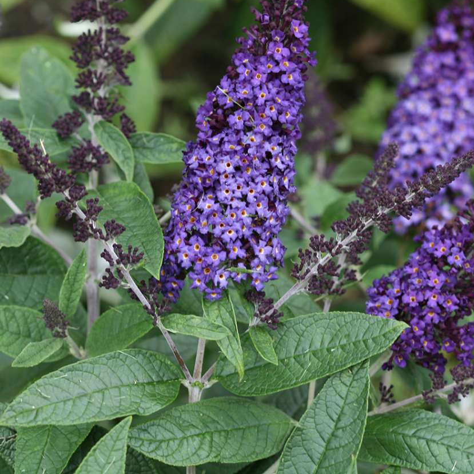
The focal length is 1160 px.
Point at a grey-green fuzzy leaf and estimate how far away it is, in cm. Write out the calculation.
Pixel: (212, 433)
Endpoints: (128, 440), (293, 424)
Span in the image = √((293 - 128)² + (440 - 424)²) = 166 px
Physical span ≈ 8.2 cm
Distance from the camera = focal length · physical span / span in the image = 1160 · 8.2 / 166 = 57.3 cm
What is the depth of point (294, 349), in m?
0.585
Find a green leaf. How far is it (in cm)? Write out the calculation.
Pixel: (311, 350)
Endpoints: (220, 380), (402, 322)
Span in the image = √((402 - 220)² + (380 - 322)²) = 191 px
Physical span ≈ 9.5 cm
Distance from the camera = focal length · physical span / span in the image = 1160 · 9.5 / 191 = 57.7 cm
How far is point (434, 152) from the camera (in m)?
0.750
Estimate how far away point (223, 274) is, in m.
0.572
